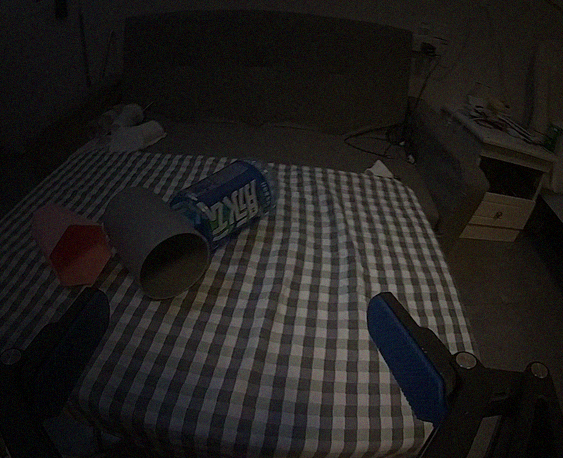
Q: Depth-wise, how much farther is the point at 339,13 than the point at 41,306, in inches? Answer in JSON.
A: {"answer_in": 29.9}
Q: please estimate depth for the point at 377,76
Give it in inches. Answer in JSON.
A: {"answer_in": 40.3}
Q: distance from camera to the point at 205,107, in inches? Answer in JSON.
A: {"answer_in": 43.5}
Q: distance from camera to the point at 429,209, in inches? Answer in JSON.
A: {"answer_in": 32.1}
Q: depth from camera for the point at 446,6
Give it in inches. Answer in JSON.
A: {"answer_in": 35.5}
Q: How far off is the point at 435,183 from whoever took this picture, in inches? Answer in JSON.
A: {"answer_in": 34.4}
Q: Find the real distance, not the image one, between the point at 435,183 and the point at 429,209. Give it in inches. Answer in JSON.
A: {"answer_in": 4.6}
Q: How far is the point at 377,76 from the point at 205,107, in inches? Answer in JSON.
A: {"answer_in": 26.6}
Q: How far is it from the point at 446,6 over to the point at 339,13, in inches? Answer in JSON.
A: {"answer_in": 18.9}
